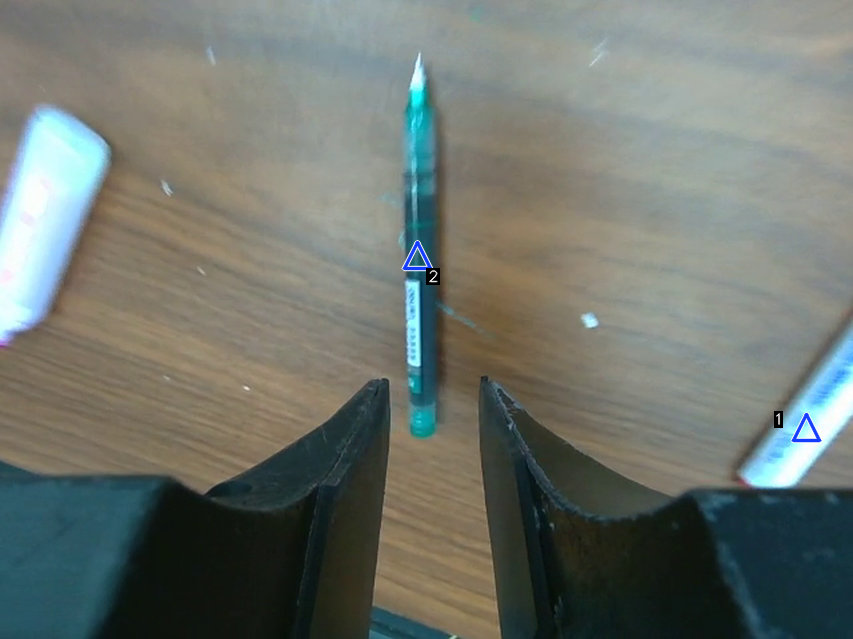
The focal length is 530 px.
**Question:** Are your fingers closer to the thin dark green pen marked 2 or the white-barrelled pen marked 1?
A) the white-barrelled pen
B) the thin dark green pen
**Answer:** B

